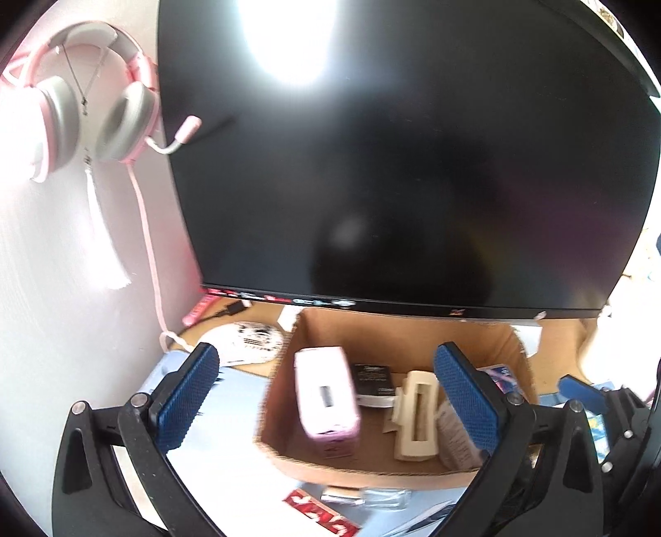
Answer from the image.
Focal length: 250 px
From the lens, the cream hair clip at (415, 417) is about 22 cm away.
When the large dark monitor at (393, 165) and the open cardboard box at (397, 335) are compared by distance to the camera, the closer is the large dark monitor.
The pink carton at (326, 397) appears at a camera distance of 16 cm.
